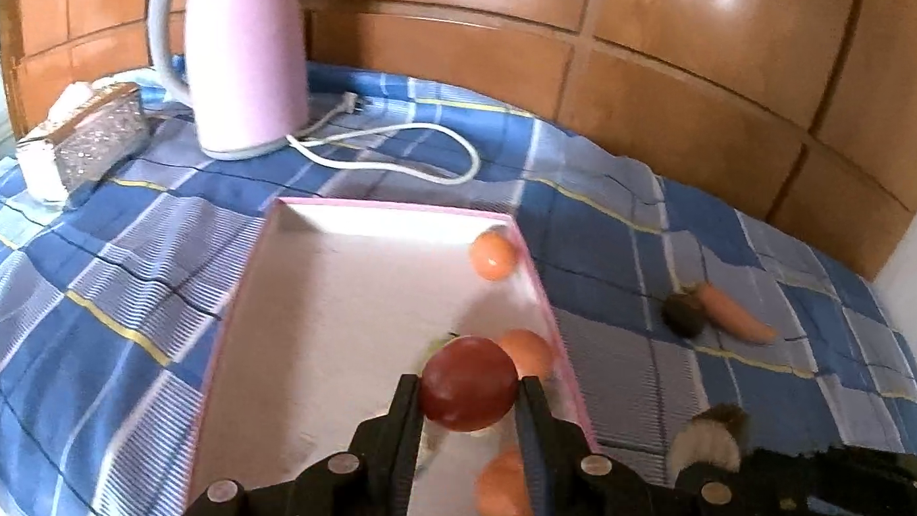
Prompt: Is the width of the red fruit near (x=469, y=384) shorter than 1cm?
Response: nope

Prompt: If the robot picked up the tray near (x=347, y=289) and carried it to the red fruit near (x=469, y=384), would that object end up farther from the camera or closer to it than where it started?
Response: closer

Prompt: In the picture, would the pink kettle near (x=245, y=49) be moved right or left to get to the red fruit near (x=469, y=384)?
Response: right

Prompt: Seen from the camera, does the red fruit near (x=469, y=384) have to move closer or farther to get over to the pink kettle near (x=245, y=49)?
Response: farther

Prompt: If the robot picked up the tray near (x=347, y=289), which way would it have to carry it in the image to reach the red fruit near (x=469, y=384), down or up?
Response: down

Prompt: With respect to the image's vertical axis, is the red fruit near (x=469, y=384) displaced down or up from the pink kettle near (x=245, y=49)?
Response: down

